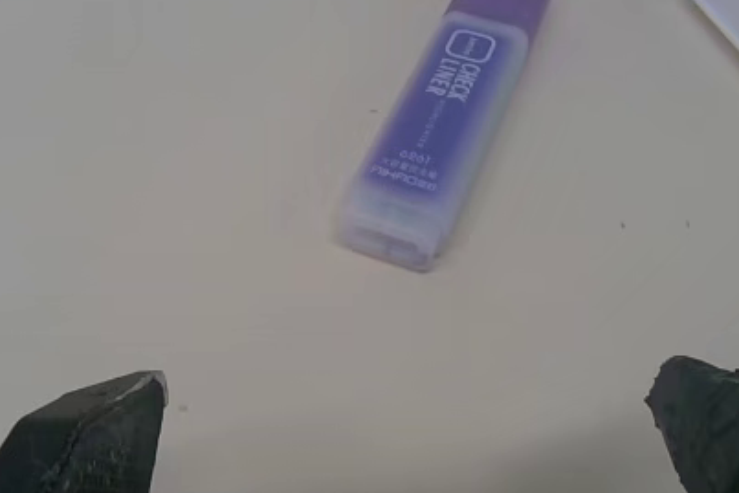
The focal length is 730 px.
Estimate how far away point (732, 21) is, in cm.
21.0
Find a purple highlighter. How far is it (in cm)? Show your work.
Location: (448, 109)
Opposite edges: (408, 82), (498, 127)
Apparent size = √((498 − 408)² + (127 − 82)²) = 101 px
Real size ≈ 2.5 cm
Depth = focal length × real size ÷ apparent size = 730 × 2.5 ÷ 101 = 18.1 cm
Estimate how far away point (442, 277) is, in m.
0.168
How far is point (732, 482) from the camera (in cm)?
8.3
